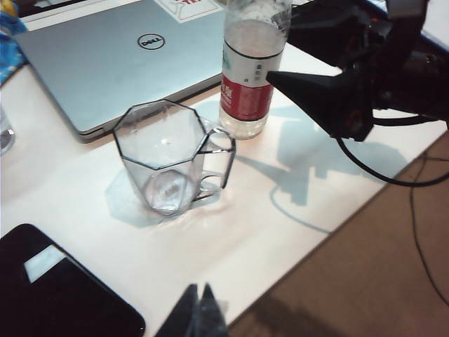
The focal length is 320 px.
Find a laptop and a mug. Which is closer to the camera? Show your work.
Laptop: pixel (105, 62), depth ≈ 44.5 cm
Mug: pixel (164, 142), depth ≈ 32.5 cm
Comparison: 32.5 < 44.5
Closer to the camera: mug
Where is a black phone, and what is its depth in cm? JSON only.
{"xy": [52, 298], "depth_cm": 27.8}
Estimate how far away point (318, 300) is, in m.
1.105
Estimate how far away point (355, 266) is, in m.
1.190
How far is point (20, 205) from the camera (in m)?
0.335
